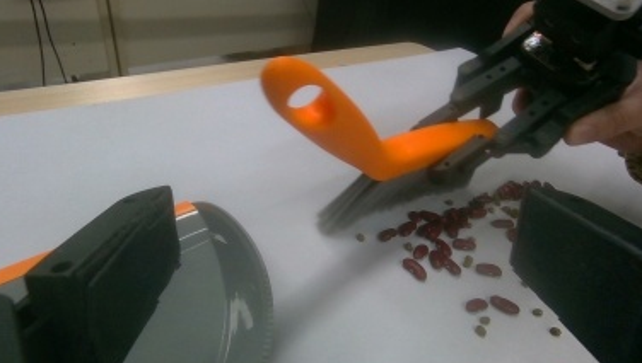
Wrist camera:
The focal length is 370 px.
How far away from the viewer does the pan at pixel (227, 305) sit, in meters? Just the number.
0.194
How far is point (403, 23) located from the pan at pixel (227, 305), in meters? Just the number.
1.340
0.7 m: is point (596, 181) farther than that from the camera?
No
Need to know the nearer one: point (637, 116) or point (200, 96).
point (637, 116)
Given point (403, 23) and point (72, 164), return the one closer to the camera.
point (72, 164)
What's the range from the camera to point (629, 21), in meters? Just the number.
0.199
